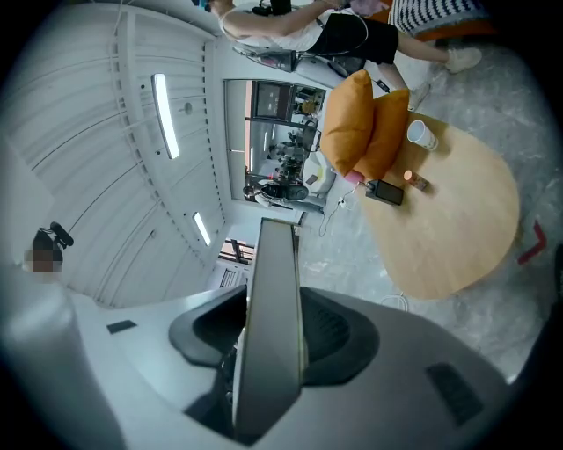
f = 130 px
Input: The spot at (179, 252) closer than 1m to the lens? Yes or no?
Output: no
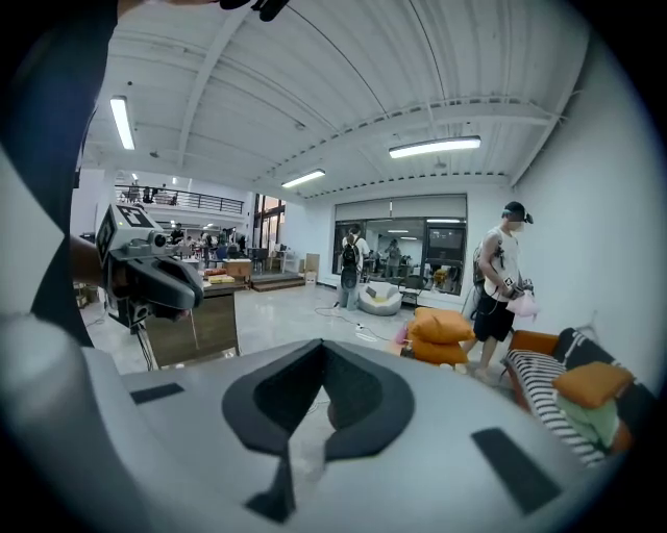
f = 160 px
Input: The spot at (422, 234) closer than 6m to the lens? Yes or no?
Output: yes
